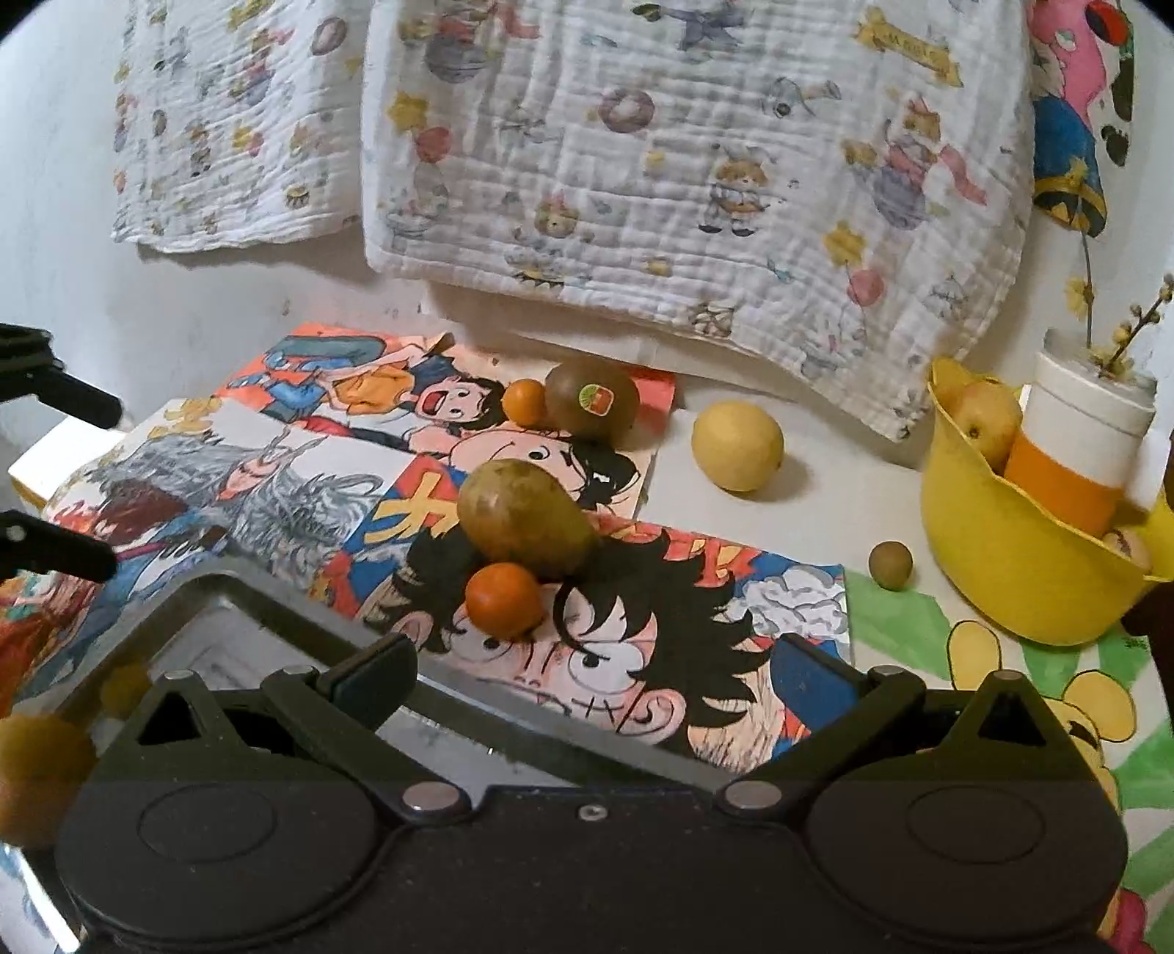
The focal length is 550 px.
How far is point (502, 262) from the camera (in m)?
0.356
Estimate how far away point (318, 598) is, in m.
0.245
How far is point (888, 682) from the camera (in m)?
0.086
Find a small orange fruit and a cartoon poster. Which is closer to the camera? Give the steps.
Small orange fruit: pixel (503, 597), depth ≈ 22.9 cm
Cartoon poster: pixel (422, 395), depth ≈ 40.7 cm
Compare the depths: 22.9 < 40.7
Closer: small orange fruit
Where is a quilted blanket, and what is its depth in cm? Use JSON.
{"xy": [797, 183], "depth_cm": 28.1}
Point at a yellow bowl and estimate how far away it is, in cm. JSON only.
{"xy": [1041, 577], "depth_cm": 20.6}
